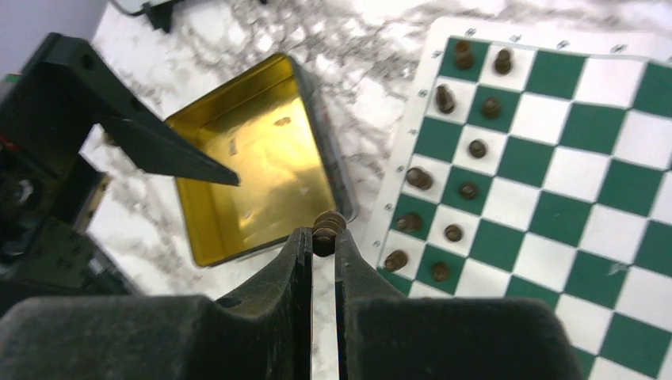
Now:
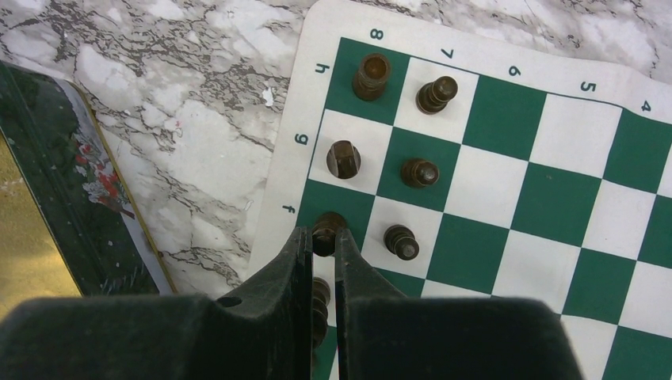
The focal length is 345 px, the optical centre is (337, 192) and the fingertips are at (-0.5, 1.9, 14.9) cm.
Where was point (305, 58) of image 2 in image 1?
[428, 49]
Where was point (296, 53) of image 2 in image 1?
[423, 47]
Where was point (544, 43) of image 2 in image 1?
[587, 25]
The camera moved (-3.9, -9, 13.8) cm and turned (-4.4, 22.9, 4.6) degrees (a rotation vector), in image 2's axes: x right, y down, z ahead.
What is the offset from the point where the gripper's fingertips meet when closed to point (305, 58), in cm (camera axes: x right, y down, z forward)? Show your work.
Match in image 1: (428, 49)
Lens distortion: small
Corrected for the turn = (428, 49) rotated by (4.4, -22.9, -4.6) degrees = (275, 18)
Disparity in y = 18 − 58 = -40 px
Pixels from centre = 18 − 192 = -174 px
Depth = (focal length × move down − pixels from centre × move ahead) ÷ disparity = (345 × (-9) − (-174) × 13.8) ÷ (-40) = (-3105 − (-2401.2)) ÷ (-40) = -703.8 ÷ (-40) = 17.6 cm
Right of the camera = (x − centre x) × depth ÷ focal length = (305 − 337) × 17.6 ÷ 345 = -1.6 cm
Down from the camera = (y − centre y) × depth ÷ focal length = (58 − 192) × 17.6 ÷ 345 = -6.8 cm
Offset = (right, down, depth) − fingertips = (-1.6, -6.8, 17.6) − (-0.5, 1.9, 14.9) = (-1.1, -8.7, 2.7) cm
If I closed now, would that point be between the fingertips? no
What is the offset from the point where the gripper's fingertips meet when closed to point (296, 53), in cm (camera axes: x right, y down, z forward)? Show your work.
Match in image 1: (423, 47)
Lens distortion: small
Corrected for the turn = (423, 47) rotated by (4.4, -22.9, -4.6) degrees = (270, 15)
Disparity in y = 15 − 53 = -38 px
Pixels from centre = 15 − 192 = -177 px
Depth = (focal length × move down − pixels from centre × move ahead) ÷ disparity = (345 × (-9) − (-177) × 13.8) ÷ (-38) = (-3105 − (-2442.6)) ÷ (-38) = -662.4 ÷ (-38) = 17.4 cm
Right of the camera = (x − centre x) × depth ÷ focal length = (296 − 337) × 17.4 ÷ 345 = -2.1 cm
Down from the camera = (y − centre y) × depth ÷ focal length = (53 − 192) × 17.4 ÷ 345 = -7.0 cm
Offset = (right, down, depth) − fingertips = (-2.1, -7.0, 17.4) − (-0.5, 1.9, 14.9) = (-1.6, -8.9, 2.5) cm
If I closed now, would that point be between the fingertips? no
